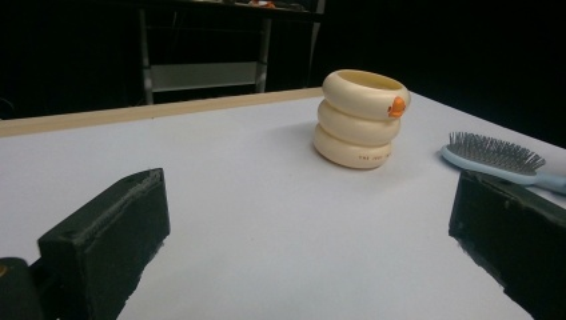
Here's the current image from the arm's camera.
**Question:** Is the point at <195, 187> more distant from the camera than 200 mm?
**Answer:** yes

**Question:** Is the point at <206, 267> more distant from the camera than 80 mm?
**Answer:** yes

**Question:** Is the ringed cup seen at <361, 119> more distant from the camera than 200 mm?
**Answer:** yes

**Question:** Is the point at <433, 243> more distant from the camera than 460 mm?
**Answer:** no

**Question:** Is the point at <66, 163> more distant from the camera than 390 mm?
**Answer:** no

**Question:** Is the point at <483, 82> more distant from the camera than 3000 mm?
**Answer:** no

